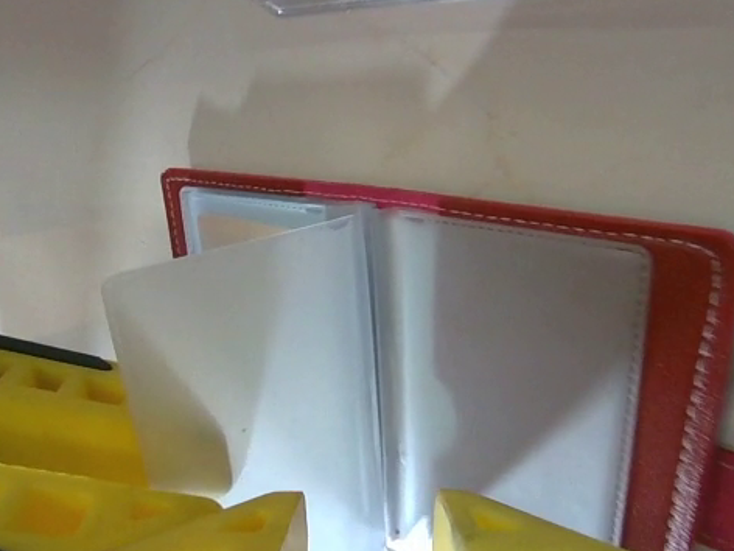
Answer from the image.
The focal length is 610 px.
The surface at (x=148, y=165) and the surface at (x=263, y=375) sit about 11.1 cm from each other.
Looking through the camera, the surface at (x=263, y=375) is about 12.5 cm away.
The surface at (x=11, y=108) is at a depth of 26.1 cm.
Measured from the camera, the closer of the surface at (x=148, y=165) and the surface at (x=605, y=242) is the surface at (x=605, y=242).
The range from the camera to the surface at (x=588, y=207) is 11.3 cm.
